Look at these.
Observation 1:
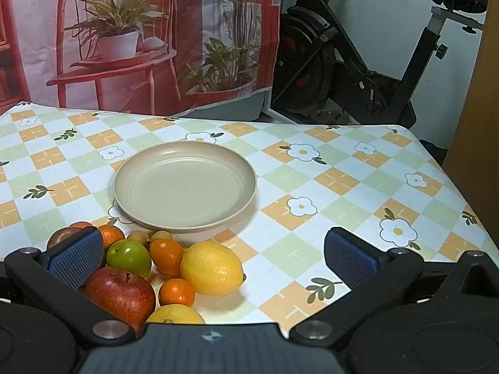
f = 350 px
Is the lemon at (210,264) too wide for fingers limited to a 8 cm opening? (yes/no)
no
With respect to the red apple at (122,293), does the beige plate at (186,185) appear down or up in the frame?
up
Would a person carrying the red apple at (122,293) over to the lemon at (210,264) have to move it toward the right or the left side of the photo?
right
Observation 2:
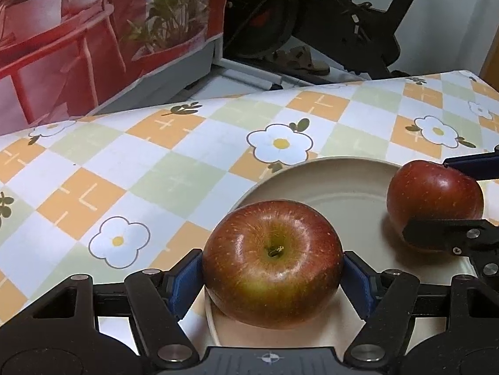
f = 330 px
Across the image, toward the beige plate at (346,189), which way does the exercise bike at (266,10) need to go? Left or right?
right
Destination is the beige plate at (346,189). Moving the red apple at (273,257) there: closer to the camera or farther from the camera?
farther
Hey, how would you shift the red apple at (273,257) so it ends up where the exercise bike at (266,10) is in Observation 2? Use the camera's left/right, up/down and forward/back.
left 1.7 cm, up 65.1 cm, forward 97.2 cm
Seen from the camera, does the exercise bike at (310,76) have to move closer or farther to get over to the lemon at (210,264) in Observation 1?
closer
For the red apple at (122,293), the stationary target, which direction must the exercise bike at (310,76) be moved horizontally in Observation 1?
left
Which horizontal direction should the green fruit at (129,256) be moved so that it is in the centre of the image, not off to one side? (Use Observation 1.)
right
